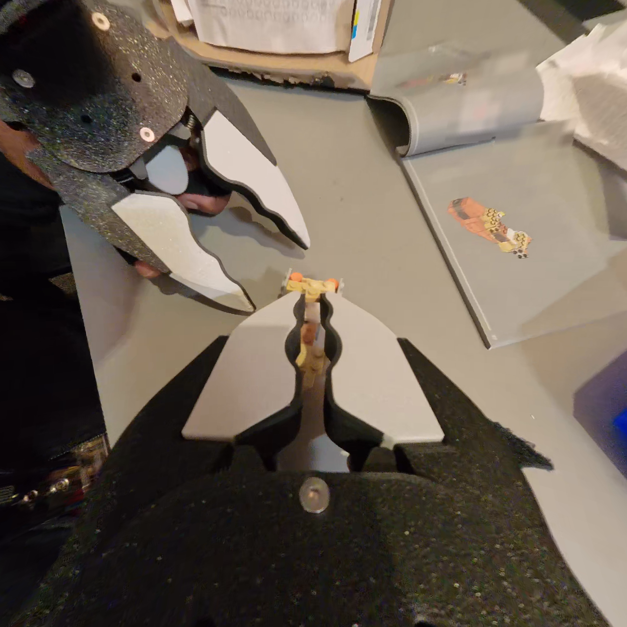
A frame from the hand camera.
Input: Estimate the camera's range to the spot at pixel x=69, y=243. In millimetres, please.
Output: 212 mm
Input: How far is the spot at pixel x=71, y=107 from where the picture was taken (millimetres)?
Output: 114 mm
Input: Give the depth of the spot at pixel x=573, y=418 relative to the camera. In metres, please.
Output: 0.181 m
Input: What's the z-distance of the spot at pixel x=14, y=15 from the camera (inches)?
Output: 3.5 in
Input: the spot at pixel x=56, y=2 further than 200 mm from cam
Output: no
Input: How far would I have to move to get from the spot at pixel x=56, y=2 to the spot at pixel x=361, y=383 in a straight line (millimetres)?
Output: 187 mm
